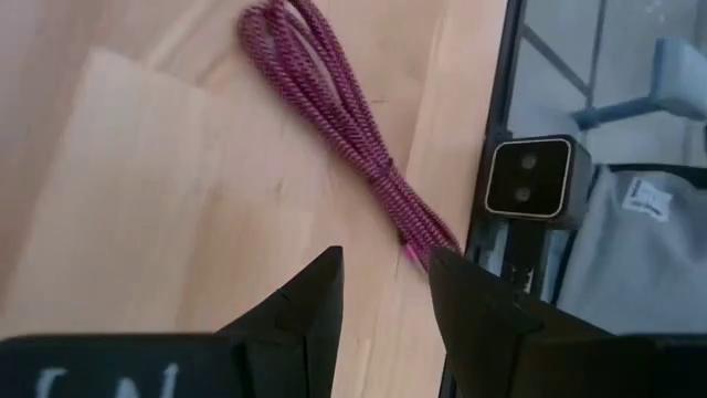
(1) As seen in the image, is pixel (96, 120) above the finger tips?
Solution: Yes.
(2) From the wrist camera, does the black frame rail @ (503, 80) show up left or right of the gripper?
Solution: right
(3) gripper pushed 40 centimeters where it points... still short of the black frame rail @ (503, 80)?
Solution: No.
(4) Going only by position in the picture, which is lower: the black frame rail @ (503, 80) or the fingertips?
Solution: The fingertips.
